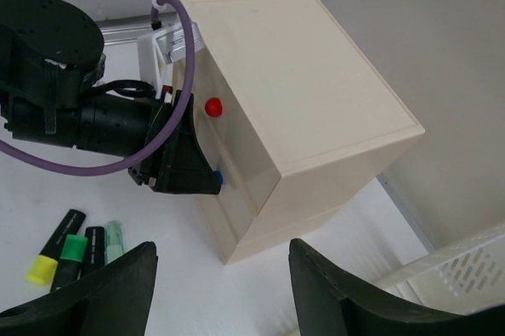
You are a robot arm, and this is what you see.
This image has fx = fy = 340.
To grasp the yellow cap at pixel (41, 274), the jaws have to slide left.
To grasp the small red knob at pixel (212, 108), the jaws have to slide left.
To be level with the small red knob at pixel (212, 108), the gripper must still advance 8 in.
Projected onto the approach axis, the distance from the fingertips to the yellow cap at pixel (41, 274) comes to 4 in.
